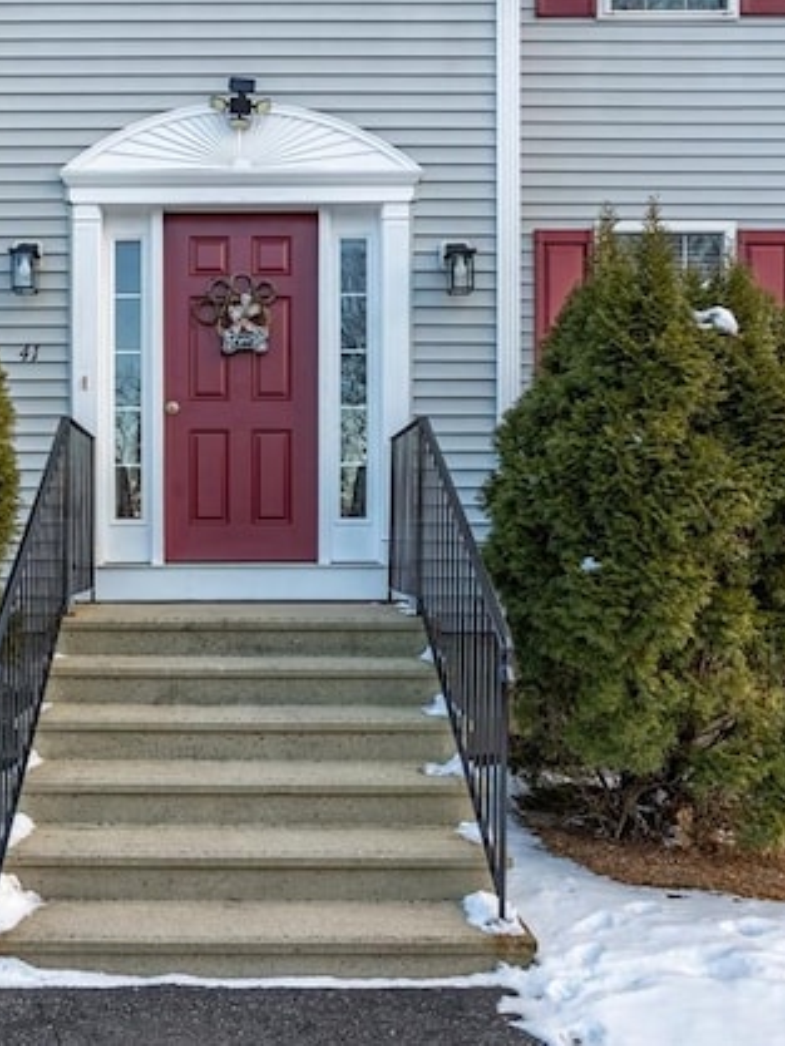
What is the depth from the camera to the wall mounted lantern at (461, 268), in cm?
560.5
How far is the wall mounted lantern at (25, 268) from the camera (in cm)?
555.9
